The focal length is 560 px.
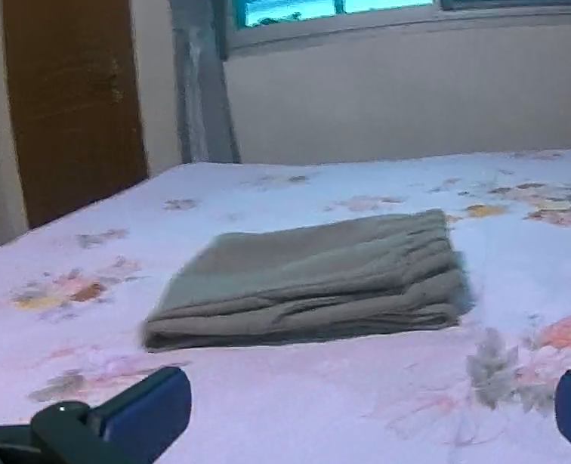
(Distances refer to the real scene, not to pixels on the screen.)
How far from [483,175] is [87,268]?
75.1 cm

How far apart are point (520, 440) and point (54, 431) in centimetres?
28.9

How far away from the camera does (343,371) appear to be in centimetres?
41.9

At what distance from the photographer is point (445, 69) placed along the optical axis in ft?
5.780

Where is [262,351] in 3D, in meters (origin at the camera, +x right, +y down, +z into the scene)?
(-0.021, 0.100, 0.469)

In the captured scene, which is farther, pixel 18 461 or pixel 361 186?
pixel 361 186

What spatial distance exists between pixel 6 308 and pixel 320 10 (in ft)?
5.402

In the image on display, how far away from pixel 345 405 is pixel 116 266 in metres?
0.534

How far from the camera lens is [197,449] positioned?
34.0cm

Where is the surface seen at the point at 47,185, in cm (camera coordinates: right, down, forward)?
(-112.4, -21.5, 246.1)

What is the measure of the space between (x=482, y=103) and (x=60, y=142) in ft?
5.830

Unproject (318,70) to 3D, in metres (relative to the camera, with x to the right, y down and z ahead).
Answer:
(0.104, -0.565, 1.915)

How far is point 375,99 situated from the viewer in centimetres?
186.0

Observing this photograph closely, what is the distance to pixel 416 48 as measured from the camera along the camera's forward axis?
178.4 centimetres

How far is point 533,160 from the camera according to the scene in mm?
1164

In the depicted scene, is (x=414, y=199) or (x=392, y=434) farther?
(x=414, y=199)

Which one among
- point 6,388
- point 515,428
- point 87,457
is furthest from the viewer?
point 6,388

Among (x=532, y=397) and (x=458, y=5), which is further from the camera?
(x=458, y=5)

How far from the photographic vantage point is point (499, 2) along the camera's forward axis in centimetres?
170.5

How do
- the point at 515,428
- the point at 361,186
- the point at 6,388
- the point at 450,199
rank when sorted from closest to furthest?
the point at 515,428 → the point at 6,388 → the point at 450,199 → the point at 361,186

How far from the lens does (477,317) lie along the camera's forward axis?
46.3 cm

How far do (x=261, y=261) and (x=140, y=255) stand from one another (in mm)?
314

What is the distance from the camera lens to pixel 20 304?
697 millimetres
